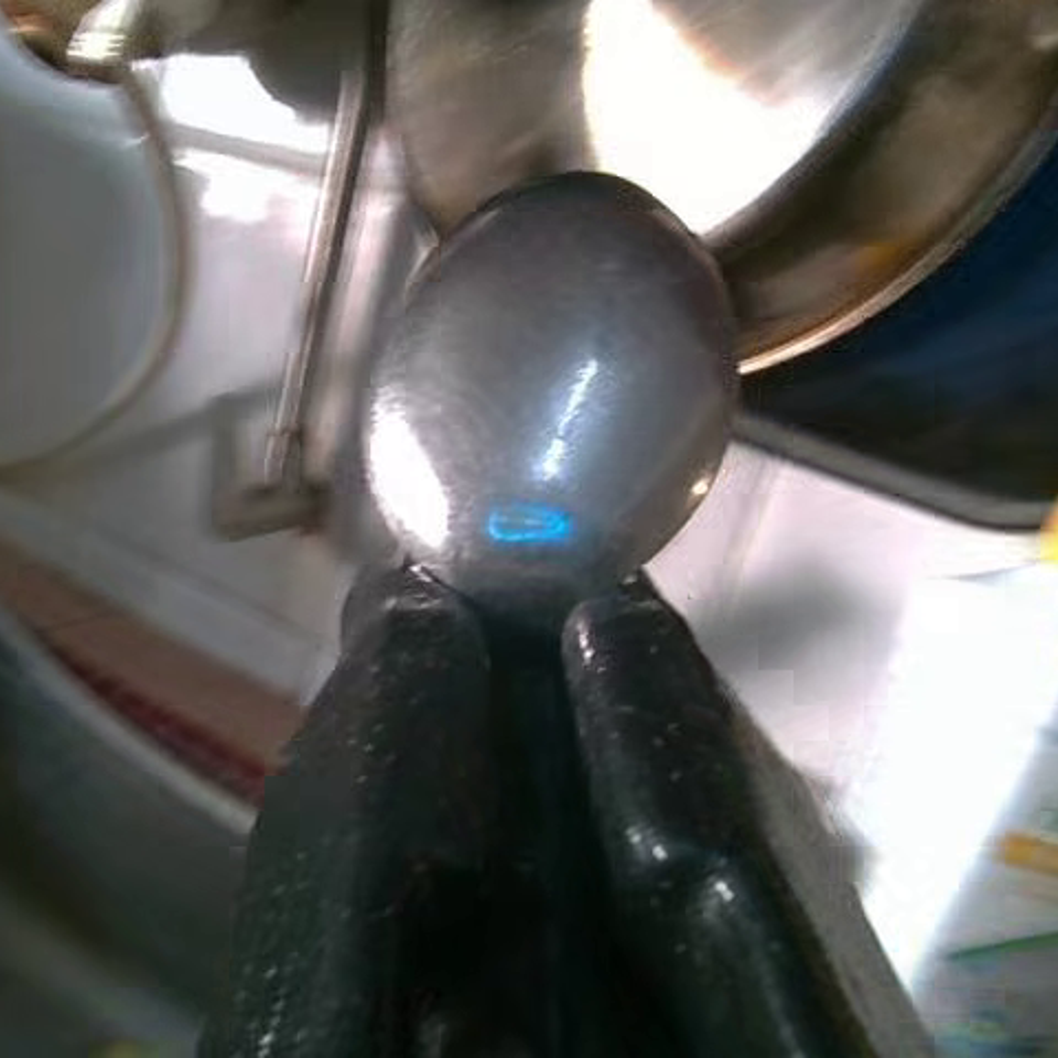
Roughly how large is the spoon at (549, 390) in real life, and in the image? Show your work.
True size: about 3.6 cm
Edge pixels: (393, 327), (718, 459)
Size in pixels = sqrt((718 - 393)^2 + (459 - 327)^2) = 351 px
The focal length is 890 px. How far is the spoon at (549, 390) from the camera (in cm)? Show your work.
Depth = focal length * true size / size in pixels = 890 * 3.6 / 351 = 9.1 cm
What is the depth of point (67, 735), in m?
0.439
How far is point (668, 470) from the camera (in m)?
0.087
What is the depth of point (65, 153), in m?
0.521
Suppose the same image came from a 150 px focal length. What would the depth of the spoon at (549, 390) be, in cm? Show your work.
Depth = focal length * true size / size in pixels = 150 * 3.6 / 351 = 1.5 cm
